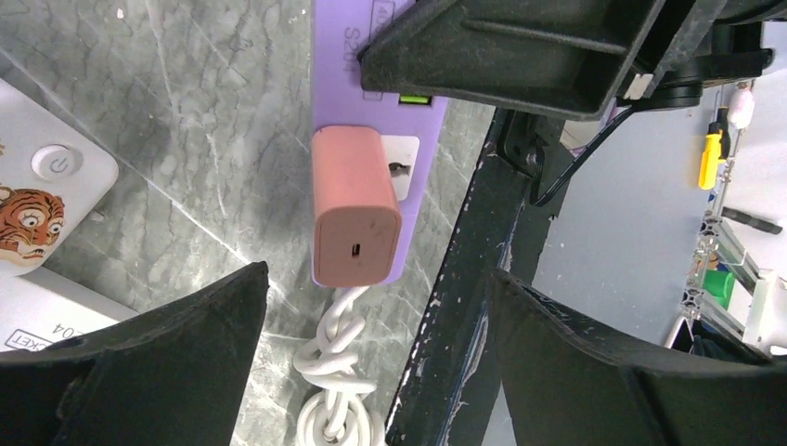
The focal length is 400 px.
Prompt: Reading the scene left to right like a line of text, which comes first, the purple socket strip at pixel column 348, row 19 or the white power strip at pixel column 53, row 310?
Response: the white power strip

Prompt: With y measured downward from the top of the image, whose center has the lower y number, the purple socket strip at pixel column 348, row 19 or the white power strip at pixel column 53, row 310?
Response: the purple socket strip

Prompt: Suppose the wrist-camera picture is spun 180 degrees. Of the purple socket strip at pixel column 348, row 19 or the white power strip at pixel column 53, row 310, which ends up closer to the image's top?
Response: the white power strip

